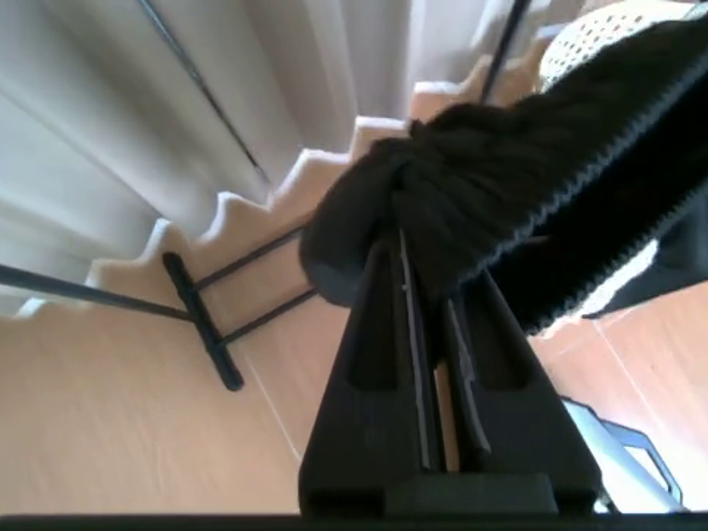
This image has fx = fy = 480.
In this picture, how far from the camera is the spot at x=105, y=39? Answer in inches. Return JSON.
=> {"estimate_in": 25.9}
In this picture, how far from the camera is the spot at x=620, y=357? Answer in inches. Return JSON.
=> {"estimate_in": 47.0}
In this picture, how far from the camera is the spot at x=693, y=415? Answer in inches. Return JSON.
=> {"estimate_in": 44.9}
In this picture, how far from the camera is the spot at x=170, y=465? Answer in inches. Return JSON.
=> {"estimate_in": 48.9}
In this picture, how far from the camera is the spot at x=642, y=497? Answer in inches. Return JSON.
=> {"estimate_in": 33.4}
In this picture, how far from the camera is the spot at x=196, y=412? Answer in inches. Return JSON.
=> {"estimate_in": 50.0}
